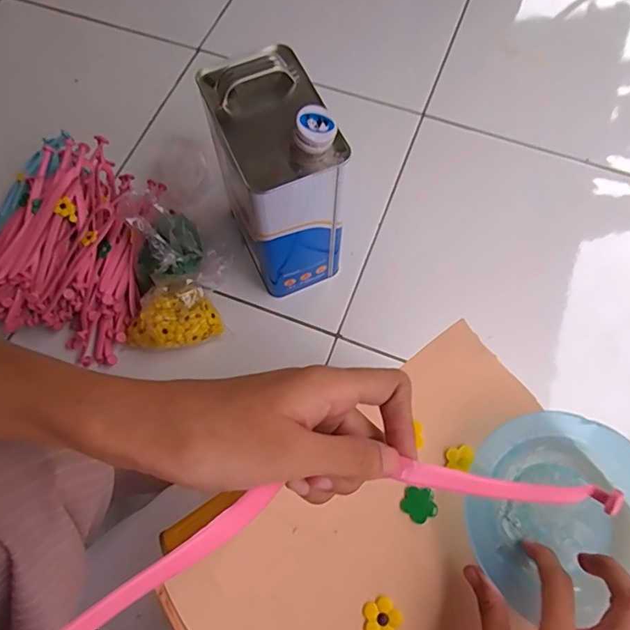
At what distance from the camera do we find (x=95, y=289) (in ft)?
1.960

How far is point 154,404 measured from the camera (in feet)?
0.605

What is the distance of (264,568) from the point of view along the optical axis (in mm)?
323

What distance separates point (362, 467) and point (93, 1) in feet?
3.486

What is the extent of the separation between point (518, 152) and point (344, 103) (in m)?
0.276

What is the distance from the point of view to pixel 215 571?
31.9 centimetres

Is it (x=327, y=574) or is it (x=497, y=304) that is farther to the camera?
(x=497, y=304)

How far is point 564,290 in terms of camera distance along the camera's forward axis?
0.657 meters

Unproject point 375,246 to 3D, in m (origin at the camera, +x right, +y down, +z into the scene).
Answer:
(0.085, -0.096, 0.682)

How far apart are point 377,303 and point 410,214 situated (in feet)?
0.479

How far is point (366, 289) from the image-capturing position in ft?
2.187

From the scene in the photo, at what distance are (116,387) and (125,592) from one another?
0.070 metres

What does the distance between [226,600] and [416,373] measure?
19.6 cm

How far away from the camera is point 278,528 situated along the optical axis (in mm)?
330

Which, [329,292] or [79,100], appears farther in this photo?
[79,100]

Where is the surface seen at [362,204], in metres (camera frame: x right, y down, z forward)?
(0.068, -0.158, 0.693)

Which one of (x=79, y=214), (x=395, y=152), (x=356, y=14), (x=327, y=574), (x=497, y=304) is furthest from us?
(x=356, y=14)

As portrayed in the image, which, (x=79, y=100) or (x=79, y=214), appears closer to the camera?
(x=79, y=214)

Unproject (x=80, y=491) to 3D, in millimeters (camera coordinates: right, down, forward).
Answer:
(-123, 93, 259)

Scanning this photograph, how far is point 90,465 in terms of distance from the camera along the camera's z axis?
26.1 cm

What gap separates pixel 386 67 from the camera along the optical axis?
1.075 metres

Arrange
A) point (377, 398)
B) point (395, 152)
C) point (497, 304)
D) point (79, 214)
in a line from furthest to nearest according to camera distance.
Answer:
point (395, 152), point (497, 304), point (79, 214), point (377, 398)

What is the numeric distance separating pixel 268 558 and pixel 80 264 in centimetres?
42.3
